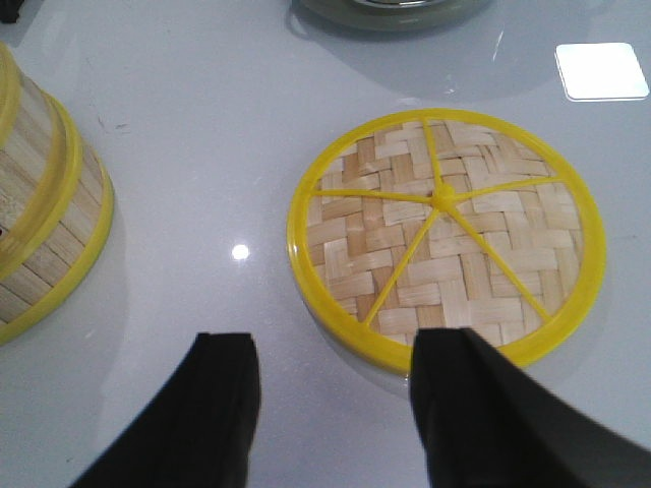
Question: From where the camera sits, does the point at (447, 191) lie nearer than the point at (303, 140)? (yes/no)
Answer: yes

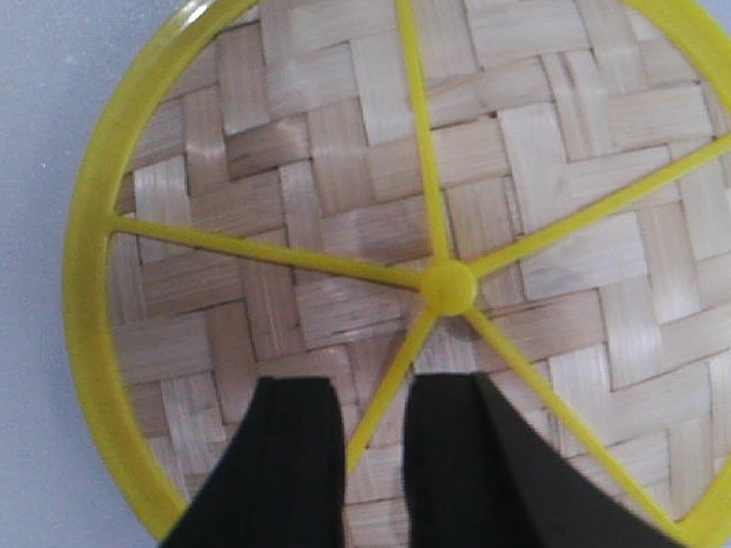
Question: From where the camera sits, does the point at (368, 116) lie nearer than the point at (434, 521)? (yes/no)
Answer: no

